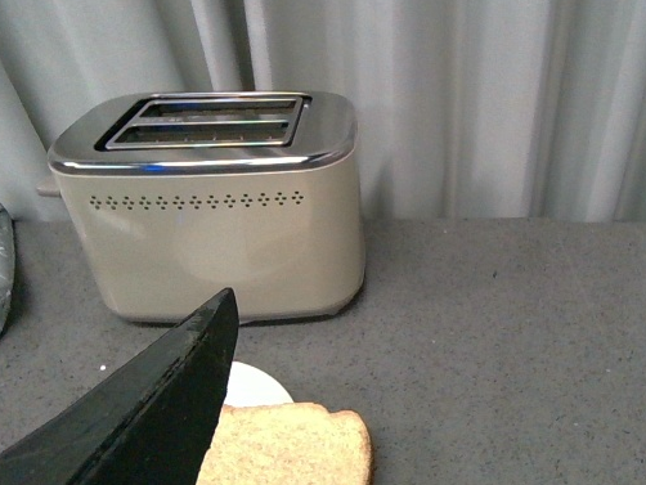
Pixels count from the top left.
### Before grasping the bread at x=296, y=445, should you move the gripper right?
Nope

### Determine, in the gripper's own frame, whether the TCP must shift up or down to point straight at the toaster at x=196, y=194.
You'd move down.

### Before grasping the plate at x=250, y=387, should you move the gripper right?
Nope

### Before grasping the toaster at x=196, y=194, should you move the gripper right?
Nope

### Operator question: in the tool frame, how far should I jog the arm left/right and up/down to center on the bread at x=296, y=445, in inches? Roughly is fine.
Go 3 in left and 10 in down.

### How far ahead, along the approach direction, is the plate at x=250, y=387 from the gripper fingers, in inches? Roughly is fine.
About 8 in.

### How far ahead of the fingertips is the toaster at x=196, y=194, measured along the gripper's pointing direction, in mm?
268 mm more.

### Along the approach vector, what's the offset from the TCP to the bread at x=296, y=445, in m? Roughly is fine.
Approx. 0.14 m.

